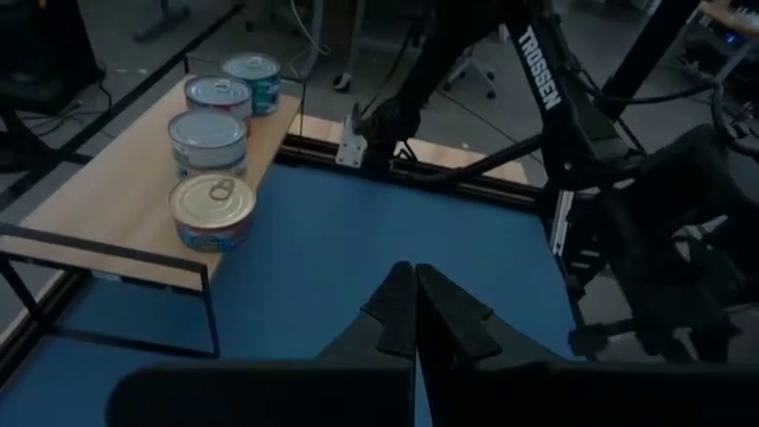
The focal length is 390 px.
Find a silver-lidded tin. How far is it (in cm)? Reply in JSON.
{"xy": [206, 131], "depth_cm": 44.5}
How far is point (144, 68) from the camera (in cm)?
243.9
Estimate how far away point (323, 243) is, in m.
0.64
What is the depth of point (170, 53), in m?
2.63
